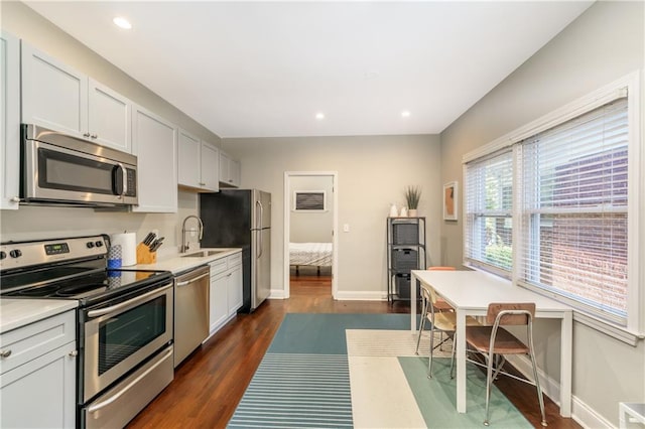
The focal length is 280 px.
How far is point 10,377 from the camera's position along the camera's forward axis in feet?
3.91

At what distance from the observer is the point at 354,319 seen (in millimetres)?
3656

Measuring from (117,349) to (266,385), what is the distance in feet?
3.59

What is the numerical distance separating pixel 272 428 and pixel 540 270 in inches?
91.5

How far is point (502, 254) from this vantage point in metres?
2.84

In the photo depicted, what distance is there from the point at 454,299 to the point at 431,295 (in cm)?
33

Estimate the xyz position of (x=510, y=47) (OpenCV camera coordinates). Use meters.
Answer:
(1.45, -1.29, 2.18)

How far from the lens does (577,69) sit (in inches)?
73.4

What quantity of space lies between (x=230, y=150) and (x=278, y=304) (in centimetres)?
266

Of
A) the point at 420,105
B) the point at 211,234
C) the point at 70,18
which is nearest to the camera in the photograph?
the point at 70,18

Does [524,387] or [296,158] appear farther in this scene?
[296,158]

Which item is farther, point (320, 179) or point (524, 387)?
point (320, 179)

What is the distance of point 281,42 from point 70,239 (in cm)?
210

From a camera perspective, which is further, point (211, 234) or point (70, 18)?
point (211, 234)

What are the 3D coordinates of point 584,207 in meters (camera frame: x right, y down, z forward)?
(1.72, -0.04, 1.85)

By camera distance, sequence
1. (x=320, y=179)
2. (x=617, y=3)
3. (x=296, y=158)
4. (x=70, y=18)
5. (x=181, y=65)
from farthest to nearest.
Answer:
(x=320, y=179) → (x=296, y=158) → (x=181, y=65) → (x=70, y=18) → (x=617, y=3)

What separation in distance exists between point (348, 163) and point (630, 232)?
3471 millimetres

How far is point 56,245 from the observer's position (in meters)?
1.93

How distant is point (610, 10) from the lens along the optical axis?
1639mm

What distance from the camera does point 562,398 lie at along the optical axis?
1.88 metres

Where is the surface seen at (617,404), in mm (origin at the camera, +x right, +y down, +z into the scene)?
(1672, 1077, 1601)

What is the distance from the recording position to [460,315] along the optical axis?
6.35 feet

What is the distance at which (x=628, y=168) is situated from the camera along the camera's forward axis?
5.06 feet
